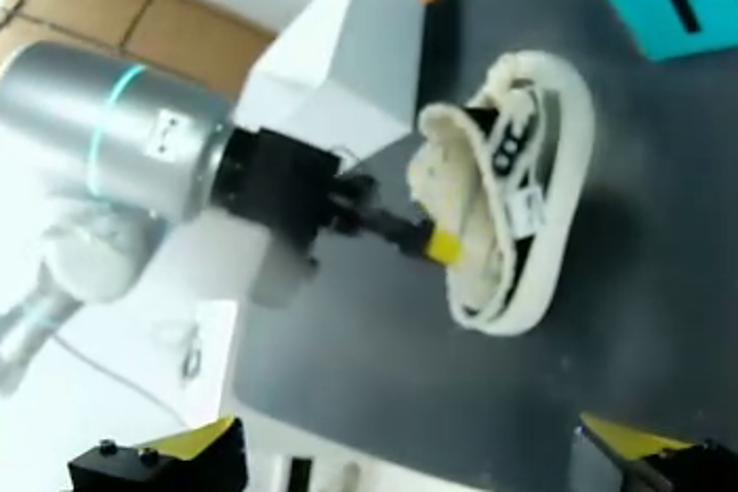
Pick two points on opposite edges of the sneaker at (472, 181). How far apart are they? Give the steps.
Real size ≈ 14.3 cm
Opposite edges: (408, 164), (574, 209)
Apparent size = √((574 − 408)² + (209 − 164)²) = 172 px
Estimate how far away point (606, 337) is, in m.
0.30
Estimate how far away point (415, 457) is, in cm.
40.1
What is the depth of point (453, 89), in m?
0.53
